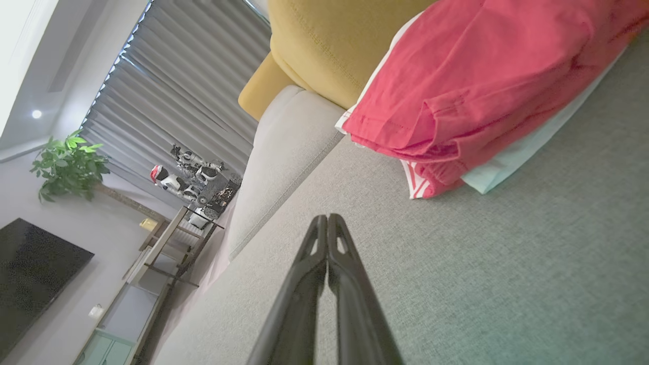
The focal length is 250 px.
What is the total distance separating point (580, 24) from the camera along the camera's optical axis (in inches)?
4.80

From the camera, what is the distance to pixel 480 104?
136mm

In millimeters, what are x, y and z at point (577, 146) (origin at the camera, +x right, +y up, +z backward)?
(148, 33, -140)

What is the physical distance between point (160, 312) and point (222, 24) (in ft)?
11.358

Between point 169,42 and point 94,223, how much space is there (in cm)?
236.5

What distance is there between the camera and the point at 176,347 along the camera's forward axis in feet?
1.554

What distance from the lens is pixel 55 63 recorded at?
2544mm

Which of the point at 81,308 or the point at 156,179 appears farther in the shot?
the point at 156,179

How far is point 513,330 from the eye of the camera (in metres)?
0.121

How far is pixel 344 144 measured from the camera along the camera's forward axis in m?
0.408

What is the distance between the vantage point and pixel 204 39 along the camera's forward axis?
10.176 feet

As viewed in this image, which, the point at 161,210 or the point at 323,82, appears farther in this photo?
the point at 161,210

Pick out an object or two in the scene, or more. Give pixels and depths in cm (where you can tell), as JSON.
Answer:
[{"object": "plant", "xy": [68, 165], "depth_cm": 265.2}, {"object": "garment", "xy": [481, 81]}]

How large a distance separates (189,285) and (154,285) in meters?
0.376

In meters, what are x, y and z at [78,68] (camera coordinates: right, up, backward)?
(-3.048, 1.666, -2.926)

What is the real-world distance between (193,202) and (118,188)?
0.996 metres

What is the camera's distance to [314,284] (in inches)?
2.90

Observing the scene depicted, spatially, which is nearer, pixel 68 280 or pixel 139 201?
pixel 68 280
